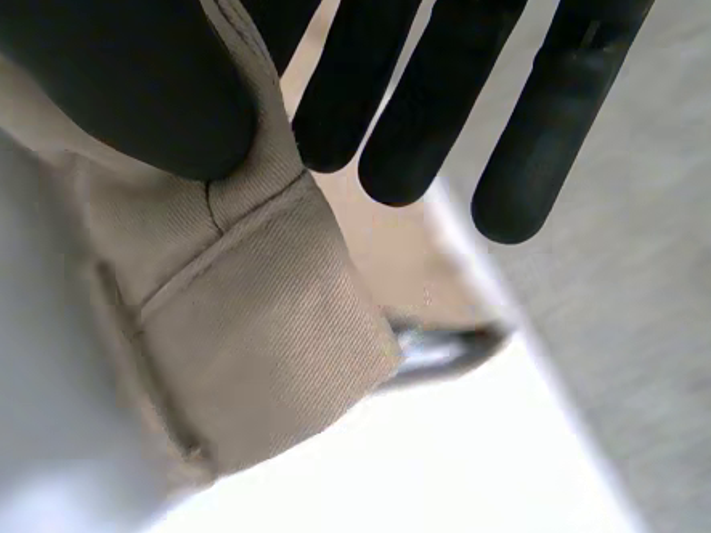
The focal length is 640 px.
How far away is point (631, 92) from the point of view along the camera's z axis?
1.734ft

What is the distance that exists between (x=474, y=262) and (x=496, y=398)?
0.16m

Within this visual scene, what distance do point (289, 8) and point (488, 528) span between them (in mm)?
302

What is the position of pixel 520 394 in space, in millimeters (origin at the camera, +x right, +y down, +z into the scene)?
(126, 97, 503)

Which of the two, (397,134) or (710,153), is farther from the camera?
(710,153)

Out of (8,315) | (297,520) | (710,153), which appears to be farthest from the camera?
(710,153)

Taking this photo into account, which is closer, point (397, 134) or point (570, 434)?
point (397, 134)

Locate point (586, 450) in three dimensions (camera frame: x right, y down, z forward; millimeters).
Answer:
(200, 158, 572)

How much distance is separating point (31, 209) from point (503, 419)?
34.1 cm

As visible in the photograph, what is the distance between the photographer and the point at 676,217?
528 mm

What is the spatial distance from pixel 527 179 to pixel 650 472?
529 millimetres

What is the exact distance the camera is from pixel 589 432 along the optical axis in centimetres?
58.1

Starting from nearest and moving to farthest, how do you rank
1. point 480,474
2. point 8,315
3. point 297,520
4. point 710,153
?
point 8,315 → point 297,520 → point 480,474 → point 710,153

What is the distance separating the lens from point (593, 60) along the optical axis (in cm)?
11.6

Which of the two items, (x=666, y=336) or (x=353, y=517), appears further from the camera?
(x=666, y=336)

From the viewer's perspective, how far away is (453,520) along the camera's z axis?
32.0cm

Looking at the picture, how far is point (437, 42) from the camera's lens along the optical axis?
0.418ft

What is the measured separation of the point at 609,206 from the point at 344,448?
0.37m

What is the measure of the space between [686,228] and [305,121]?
1.572 ft

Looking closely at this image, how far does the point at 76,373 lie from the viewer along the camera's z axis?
18.4 centimetres

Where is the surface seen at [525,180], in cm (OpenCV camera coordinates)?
(3.2, -1.7, 12.2)

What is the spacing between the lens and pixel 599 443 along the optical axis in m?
0.58

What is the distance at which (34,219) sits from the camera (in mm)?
195
